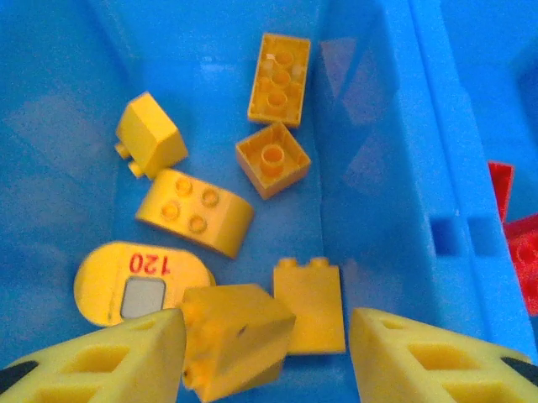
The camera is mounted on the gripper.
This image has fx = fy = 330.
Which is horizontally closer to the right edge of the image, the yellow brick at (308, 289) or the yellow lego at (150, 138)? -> the yellow brick
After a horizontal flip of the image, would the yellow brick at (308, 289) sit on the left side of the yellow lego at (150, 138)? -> yes
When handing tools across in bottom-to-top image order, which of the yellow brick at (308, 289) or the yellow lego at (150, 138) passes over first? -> the yellow brick
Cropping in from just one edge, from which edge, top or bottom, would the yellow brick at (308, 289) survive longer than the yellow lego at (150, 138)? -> top
